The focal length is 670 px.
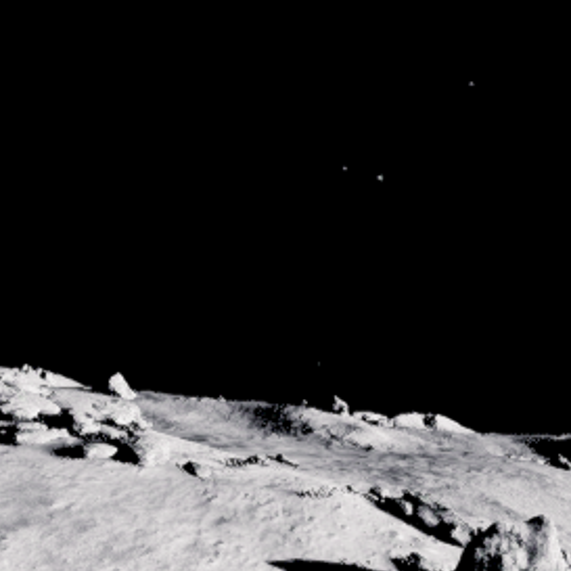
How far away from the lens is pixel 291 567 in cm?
1403

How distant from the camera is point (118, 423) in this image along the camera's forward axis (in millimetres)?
21121

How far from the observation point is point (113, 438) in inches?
815

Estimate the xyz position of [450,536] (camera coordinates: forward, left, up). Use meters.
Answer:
(19.06, -5.03, -7.77)

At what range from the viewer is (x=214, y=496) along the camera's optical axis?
1731 centimetres

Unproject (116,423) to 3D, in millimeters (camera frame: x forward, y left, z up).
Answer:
(21101, 4843, -4359)

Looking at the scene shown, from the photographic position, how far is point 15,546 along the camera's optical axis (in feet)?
41.8

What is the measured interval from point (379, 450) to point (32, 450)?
61214 mm

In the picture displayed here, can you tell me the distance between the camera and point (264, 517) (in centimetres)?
1659

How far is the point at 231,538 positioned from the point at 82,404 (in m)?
7.94

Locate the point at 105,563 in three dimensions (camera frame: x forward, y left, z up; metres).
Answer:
(12.76, 3.23, -5.28)

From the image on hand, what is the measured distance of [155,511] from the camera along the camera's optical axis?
15620mm

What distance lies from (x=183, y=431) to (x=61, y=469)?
58412mm

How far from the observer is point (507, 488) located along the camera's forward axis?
40593 mm

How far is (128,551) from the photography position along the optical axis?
13432 millimetres
